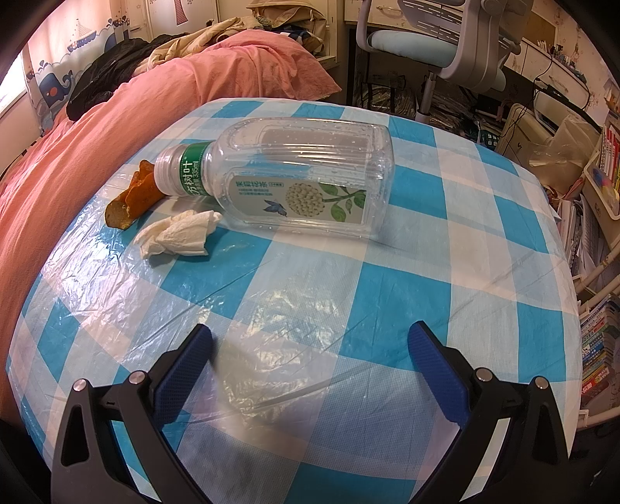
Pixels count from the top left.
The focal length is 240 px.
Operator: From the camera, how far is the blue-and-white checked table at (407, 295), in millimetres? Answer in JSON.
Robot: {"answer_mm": 119}
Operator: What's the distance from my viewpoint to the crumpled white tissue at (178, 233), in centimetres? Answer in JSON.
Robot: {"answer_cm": 12}
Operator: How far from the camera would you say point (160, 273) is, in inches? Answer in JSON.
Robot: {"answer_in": 5}
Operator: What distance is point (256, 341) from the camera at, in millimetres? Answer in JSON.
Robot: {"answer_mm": 108}
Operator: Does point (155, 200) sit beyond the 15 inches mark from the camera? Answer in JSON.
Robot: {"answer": false}
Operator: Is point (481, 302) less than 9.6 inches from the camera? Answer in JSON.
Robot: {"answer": true}
